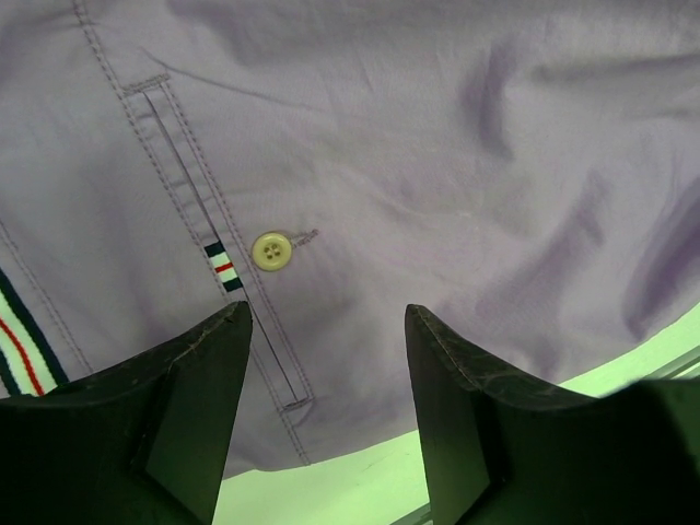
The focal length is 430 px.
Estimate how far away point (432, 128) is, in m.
0.157
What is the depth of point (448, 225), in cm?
17.3
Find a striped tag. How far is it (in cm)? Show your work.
Location: (220, 259)
Edges: (212, 244), (234, 289)
Span in the image = sqrt((234 - 212)**2 + (289 - 244)**2) = 50 px
Physical span ~ 1.9 cm
Distance = focal length * physical span / span in the image = 430 * 1.9 / 50 = 16.3 cm
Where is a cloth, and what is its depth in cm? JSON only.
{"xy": [485, 163], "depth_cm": 16.7}
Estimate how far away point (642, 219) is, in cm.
19.4
